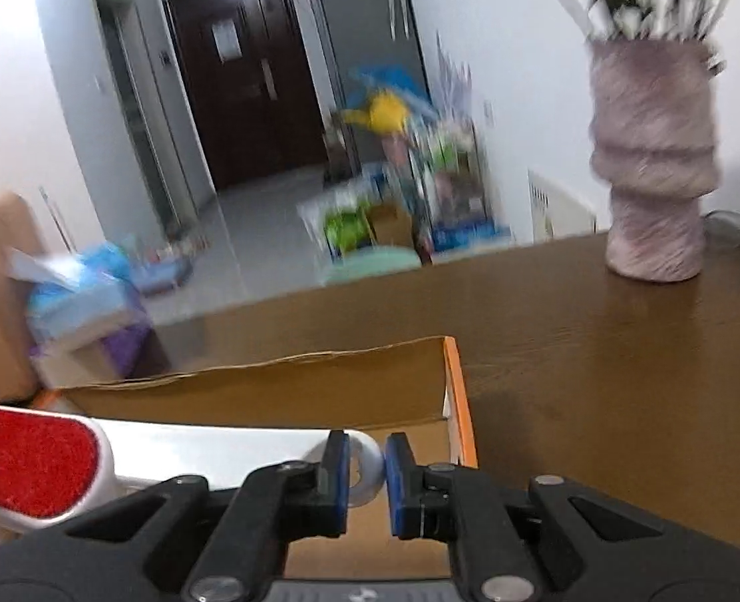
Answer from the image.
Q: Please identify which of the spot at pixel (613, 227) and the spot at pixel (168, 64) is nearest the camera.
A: spot at pixel (613, 227)
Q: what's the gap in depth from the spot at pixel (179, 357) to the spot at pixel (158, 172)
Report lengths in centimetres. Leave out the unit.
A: 310.7
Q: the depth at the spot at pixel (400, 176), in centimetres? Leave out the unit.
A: 248.0
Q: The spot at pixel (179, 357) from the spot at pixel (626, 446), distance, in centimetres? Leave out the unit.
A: 43.2
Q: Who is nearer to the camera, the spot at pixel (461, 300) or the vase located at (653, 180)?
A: vase located at (653, 180)
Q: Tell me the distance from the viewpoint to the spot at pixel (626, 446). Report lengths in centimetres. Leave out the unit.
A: 28.0
